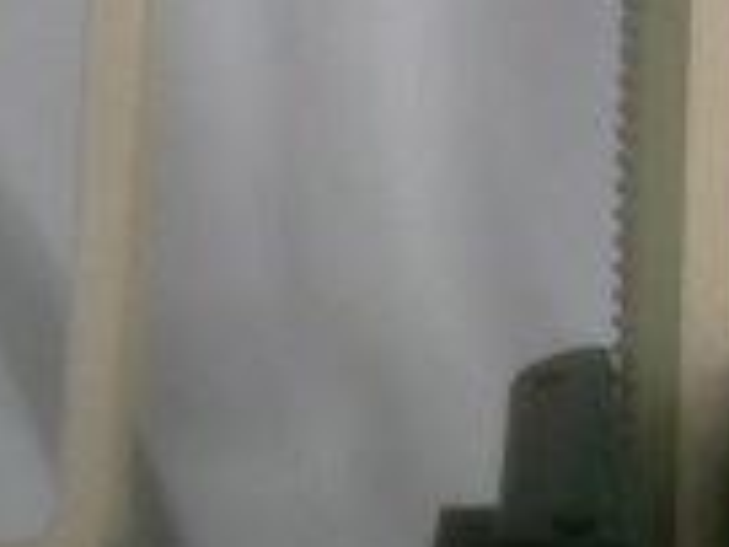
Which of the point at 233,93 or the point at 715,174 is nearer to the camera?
the point at 715,174

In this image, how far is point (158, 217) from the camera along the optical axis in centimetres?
14.9

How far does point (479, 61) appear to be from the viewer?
5.70 inches

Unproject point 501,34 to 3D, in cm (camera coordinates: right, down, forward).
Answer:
(1.7, -2.9, 14.4)

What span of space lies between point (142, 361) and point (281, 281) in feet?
0.07

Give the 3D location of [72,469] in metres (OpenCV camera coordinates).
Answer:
(-0.035, 0.024, 0.149)

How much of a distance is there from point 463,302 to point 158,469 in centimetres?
4.4

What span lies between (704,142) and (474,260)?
62 millimetres

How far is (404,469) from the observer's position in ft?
0.49

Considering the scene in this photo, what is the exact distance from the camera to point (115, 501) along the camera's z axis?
0.15 m

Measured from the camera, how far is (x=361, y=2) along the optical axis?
0.14 m

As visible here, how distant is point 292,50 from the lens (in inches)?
5.77

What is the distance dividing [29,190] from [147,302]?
0.062 ft

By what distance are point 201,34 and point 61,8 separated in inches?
0.64

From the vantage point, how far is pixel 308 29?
0.479 feet

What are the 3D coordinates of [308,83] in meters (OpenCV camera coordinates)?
(-0.006, -0.023, 0.147)

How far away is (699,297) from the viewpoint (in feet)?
0.28

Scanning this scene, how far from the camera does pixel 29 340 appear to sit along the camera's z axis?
0.15 meters
